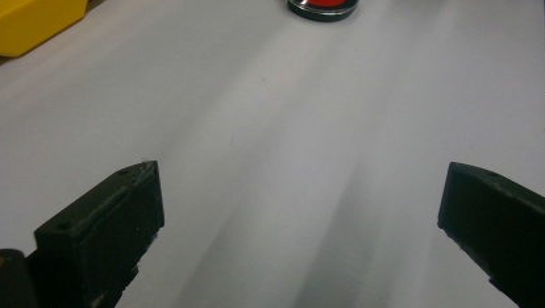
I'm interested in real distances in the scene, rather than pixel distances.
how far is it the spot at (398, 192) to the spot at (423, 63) about 10.8 centimetres
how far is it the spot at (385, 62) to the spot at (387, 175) about 9.0 centimetres
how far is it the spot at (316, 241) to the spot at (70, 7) about 21.0 centimetres
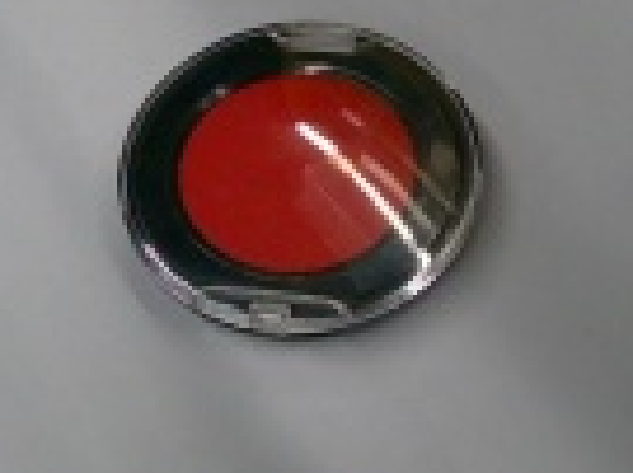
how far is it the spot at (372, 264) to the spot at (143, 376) about 4.2 centimetres
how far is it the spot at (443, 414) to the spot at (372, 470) about 1.4 centimetres
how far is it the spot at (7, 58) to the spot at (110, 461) about 8.8 centimetres
